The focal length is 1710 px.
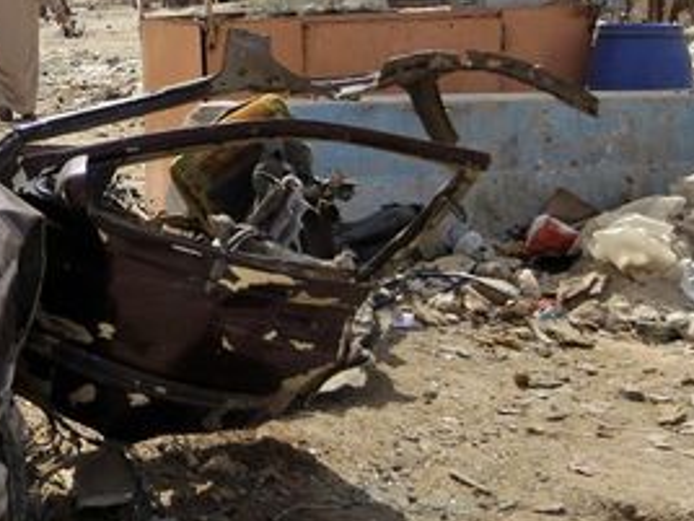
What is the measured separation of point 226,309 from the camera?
16.5ft

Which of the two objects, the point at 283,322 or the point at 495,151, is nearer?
the point at 283,322

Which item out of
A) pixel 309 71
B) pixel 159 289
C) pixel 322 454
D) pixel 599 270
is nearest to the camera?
pixel 159 289

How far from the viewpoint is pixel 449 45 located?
454 inches

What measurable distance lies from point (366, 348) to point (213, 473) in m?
1.40

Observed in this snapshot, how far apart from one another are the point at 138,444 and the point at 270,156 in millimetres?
1279

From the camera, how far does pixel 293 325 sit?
202 inches

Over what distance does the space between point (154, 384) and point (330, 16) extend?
6.70 metres

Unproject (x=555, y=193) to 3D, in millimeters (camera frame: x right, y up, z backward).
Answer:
(1204, 389, -9947)

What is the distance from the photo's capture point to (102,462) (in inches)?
206

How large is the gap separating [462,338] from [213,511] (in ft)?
8.61

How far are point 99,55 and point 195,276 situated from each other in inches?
674

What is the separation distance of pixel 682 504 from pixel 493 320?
2606 millimetres

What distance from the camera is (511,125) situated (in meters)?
9.85

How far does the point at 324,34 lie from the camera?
37.3ft

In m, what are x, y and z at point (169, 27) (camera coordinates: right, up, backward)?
(-1.20, 1.58, -11.61)

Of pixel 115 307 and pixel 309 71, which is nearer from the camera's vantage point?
pixel 115 307

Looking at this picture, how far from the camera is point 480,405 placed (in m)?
6.68

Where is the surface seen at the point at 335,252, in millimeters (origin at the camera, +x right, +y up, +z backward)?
(-44, 29, -6329)

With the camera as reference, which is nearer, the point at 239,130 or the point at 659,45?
the point at 239,130

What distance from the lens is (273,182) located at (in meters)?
6.08

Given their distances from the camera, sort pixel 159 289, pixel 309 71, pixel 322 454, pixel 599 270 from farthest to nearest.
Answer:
pixel 309 71 > pixel 599 270 > pixel 322 454 > pixel 159 289

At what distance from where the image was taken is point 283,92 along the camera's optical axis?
5.29 metres
